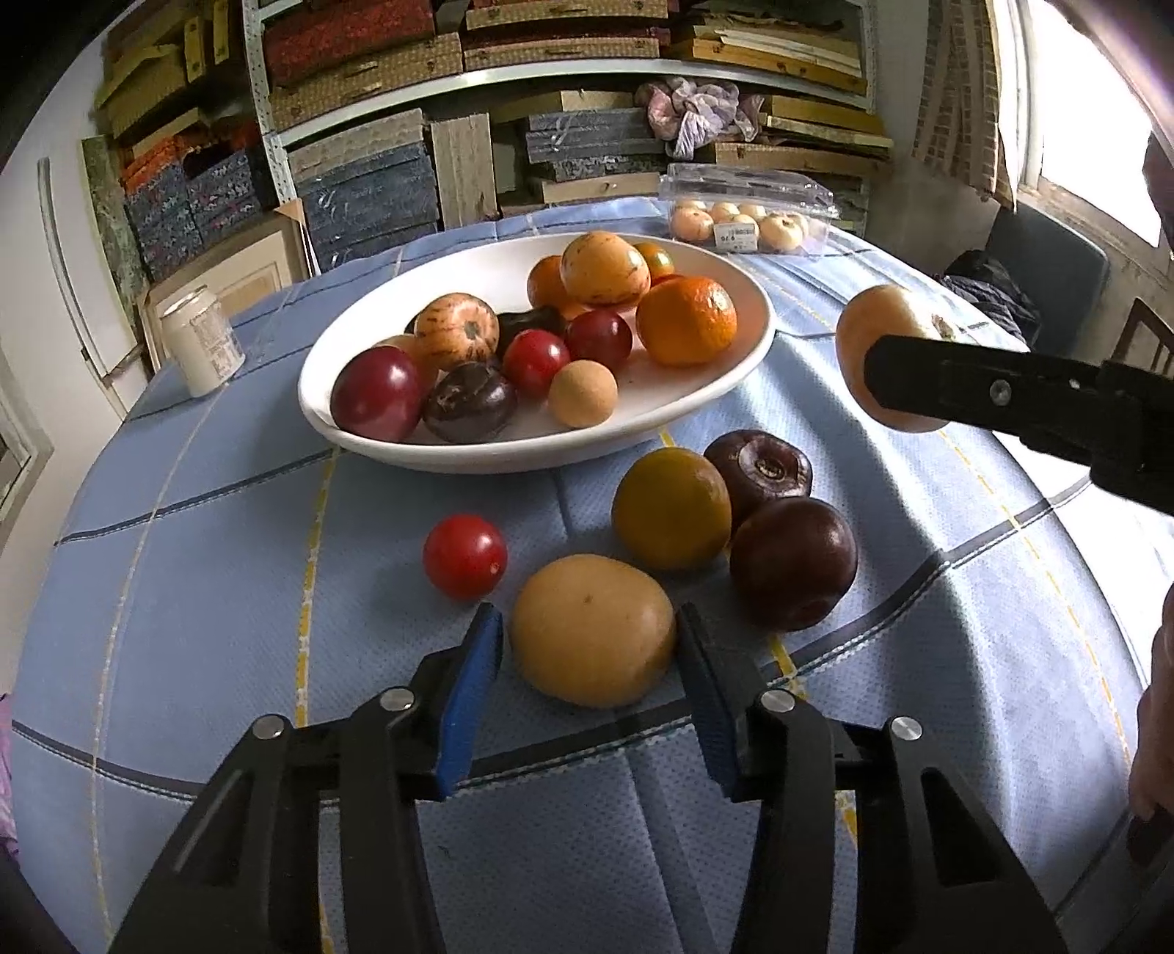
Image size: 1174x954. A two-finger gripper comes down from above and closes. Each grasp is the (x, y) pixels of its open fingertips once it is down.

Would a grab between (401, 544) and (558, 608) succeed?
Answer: Yes

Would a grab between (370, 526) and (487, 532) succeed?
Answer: No

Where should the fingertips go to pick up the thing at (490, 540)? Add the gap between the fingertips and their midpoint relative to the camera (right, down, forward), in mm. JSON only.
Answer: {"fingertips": [[401, 589], [550, 555]], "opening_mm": 53, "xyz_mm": [-39, 24, 146]}

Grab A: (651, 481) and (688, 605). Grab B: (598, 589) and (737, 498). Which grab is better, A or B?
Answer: B

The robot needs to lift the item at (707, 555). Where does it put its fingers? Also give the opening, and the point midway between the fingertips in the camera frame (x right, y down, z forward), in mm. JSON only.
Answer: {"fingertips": [[563, 597], [760, 489]], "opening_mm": 80, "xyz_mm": [27, 13, 146]}

